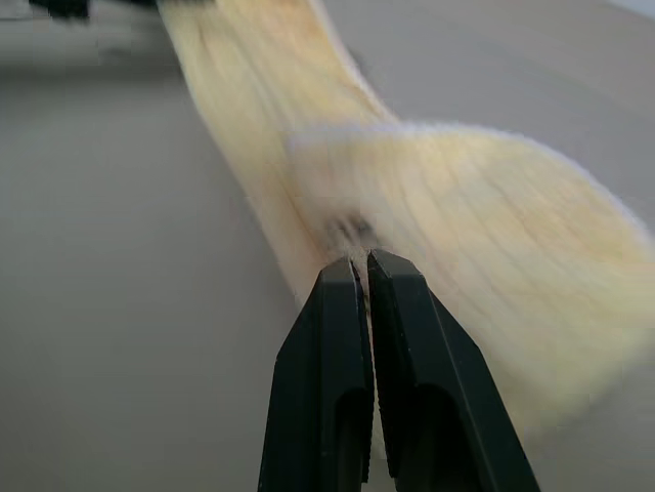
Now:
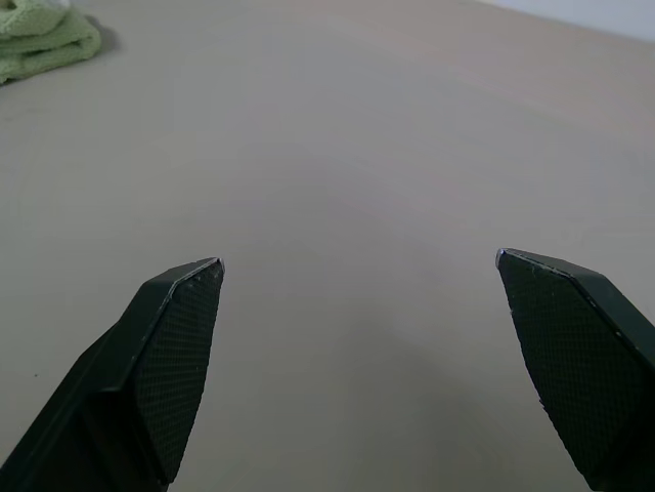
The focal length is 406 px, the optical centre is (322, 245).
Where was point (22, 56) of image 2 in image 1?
out of view
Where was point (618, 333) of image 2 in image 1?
on the gripper
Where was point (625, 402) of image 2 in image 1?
on the gripper
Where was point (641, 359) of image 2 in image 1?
on the gripper
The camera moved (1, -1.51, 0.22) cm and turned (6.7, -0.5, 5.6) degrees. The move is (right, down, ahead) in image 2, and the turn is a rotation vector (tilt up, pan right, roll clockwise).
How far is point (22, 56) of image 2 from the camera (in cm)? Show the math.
In image 1: out of view, so can't triangulate
Depth ≈ 37.2 cm
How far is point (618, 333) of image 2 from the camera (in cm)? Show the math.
In image 1: it moves with the camera, so can't triangulate
Depth ≈ 6.2 cm
